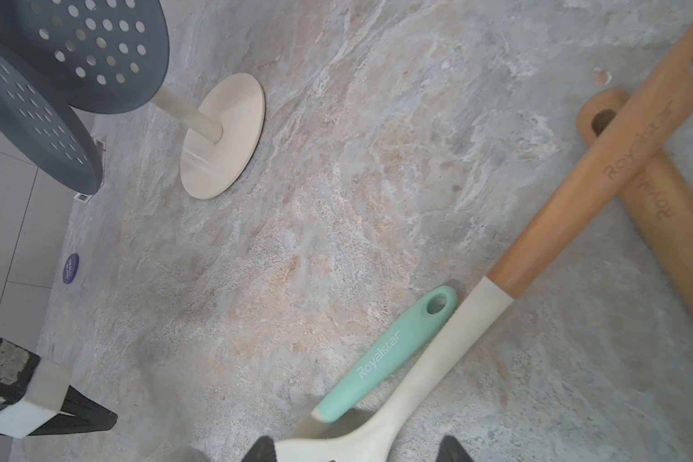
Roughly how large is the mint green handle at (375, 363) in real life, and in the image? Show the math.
Real size ≈ 12.1 cm
Opposite edges: (316, 418), (455, 291)
Size in the image = sqrt((455 - 316)^2 + (418 - 291)^2) = 188 px
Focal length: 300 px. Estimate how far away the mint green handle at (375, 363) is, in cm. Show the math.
Distance from the camera = focal length * real size / size in the image = 300 * 12.1 / 188 = 19.3 cm
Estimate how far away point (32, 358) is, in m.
0.20
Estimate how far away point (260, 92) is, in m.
0.32
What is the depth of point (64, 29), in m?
0.21
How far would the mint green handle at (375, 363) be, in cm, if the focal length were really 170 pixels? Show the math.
Distance from the camera = focal length * real size / size in the image = 170 * 12.1 / 188 = 10.9 cm
